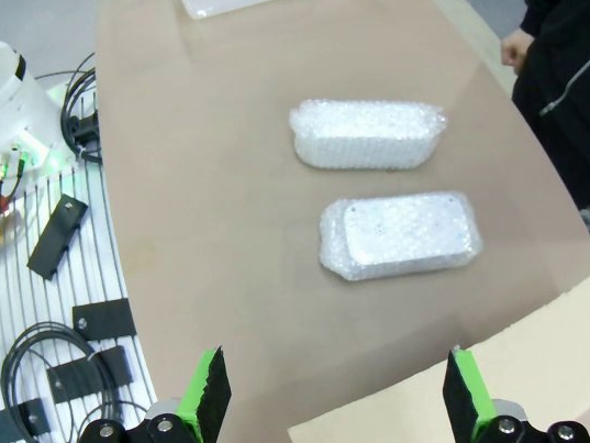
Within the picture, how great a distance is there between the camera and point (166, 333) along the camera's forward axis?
0.42 meters

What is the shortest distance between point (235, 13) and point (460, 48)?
0.38m

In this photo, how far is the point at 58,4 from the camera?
204.4cm

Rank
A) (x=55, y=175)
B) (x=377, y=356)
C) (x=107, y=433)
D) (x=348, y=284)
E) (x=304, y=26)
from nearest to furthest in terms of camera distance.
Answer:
(x=107, y=433), (x=377, y=356), (x=348, y=284), (x=304, y=26), (x=55, y=175)

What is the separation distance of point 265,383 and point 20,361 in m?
0.47

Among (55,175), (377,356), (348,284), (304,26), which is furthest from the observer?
(55,175)

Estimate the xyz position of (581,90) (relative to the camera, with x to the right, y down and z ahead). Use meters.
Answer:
(0.442, -0.213, 0.483)

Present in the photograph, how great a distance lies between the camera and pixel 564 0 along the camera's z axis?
0.48 meters

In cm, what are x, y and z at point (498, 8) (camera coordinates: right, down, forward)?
(116.6, -127.2, 188.6)

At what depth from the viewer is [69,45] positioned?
185.2cm

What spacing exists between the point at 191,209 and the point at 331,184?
0.17 m

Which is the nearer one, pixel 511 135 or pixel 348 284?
pixel 348 284

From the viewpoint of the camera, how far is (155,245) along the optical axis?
0.46m

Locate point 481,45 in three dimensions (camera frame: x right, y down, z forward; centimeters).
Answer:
(92.1, -89.7, 171.1)

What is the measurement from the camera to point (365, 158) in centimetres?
46.3

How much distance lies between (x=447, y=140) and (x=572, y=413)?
375 mm

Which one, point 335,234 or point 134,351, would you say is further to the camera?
point 134,351

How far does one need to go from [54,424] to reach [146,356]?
30.0 centimetres

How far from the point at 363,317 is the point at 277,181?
19.2 cm

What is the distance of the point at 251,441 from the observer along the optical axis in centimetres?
37.7

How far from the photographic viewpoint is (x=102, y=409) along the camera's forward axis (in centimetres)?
50.8

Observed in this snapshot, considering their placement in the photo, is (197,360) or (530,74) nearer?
(197,360)

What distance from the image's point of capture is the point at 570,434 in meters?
0.07
